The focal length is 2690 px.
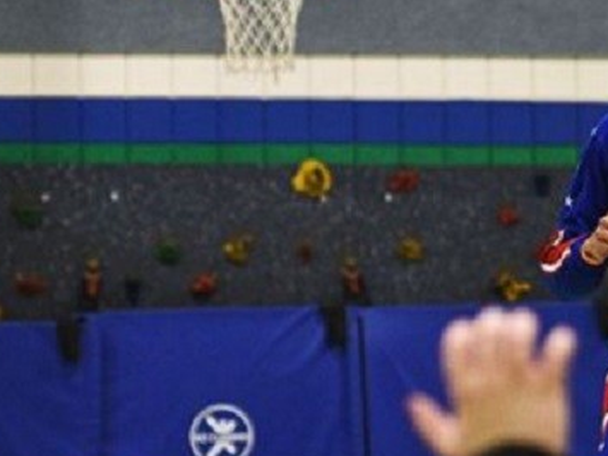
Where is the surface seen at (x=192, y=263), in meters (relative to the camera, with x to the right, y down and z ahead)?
(-0.55, 0.17, 13.31)

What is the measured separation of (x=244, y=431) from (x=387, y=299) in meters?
1.05

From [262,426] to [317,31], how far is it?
205 centimetres

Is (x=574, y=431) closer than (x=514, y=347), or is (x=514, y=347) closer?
(x=514, y=347)

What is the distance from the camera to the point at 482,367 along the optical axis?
2.76 meters

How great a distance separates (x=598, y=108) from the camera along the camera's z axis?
1364cm

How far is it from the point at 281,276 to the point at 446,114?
3.85ft

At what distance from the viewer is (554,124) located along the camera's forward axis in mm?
13609

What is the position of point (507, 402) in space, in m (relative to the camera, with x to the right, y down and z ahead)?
(0.21, 0.18, 2.77)

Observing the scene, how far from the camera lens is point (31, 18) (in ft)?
43.7

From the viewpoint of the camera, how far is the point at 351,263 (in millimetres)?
13341

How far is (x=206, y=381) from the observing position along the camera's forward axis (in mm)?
12944

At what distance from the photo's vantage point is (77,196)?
1325 centimetres

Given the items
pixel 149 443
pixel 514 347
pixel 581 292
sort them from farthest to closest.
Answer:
pixel 149 443 > pixel 581 292 > pixel 514 347

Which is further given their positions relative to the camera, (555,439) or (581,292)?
(581,292)

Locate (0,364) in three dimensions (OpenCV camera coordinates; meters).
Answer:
(-1.44, 0.65, 12.83)

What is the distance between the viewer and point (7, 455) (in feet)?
41.9

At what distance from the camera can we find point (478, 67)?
44.8 ft

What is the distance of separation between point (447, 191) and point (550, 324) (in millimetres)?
996

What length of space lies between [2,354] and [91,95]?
4.57 feet

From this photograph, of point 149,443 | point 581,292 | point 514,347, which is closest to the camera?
point 514,347

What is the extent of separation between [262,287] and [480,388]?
10624 mm

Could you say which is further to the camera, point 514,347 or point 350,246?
point 350,246
